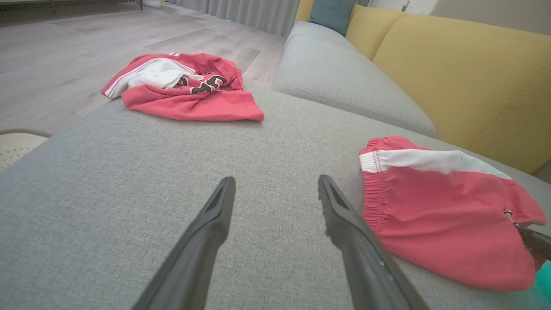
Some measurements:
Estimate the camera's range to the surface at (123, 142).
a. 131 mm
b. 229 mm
b
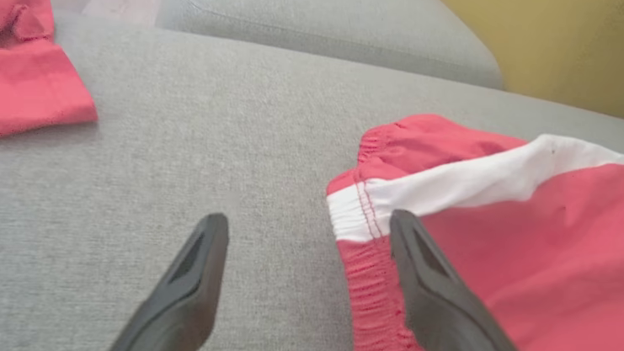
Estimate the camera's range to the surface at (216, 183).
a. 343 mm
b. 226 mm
b
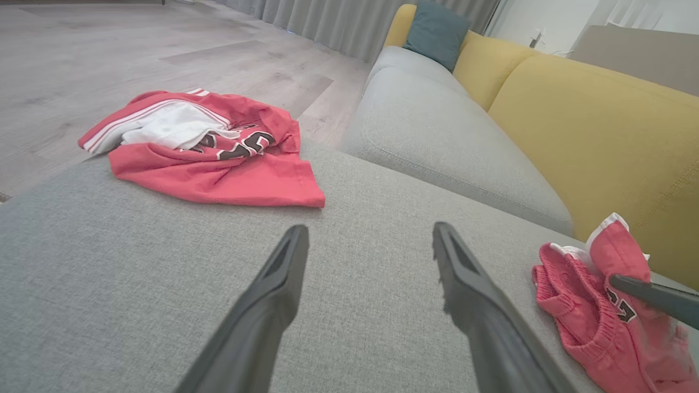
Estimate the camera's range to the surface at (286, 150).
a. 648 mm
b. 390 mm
b
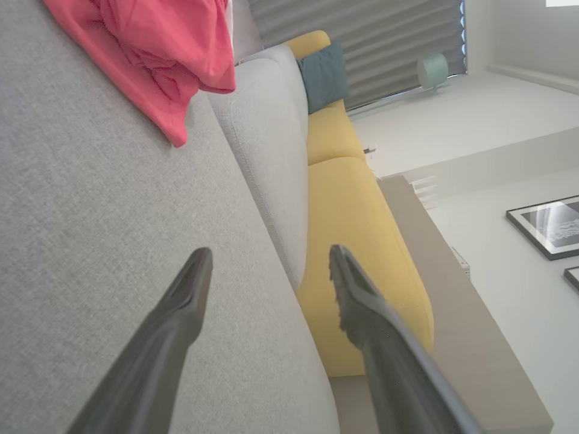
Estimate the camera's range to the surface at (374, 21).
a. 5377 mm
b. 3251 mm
b
